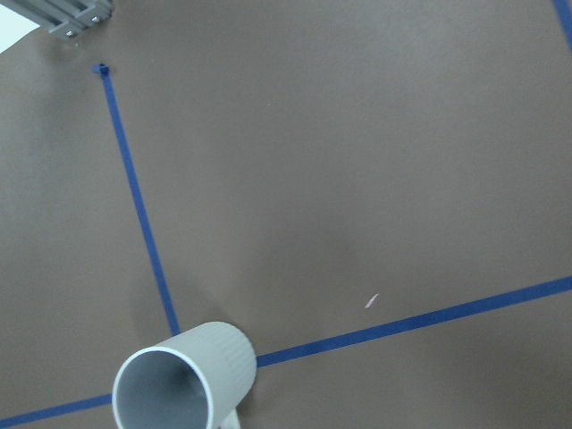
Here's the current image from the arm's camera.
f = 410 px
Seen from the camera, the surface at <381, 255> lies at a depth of 35.3 cm.
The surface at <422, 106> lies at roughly 34.6 cm from the camera.
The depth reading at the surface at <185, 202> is 40.5 cm.
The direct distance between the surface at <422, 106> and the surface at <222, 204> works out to 19.9 cm.
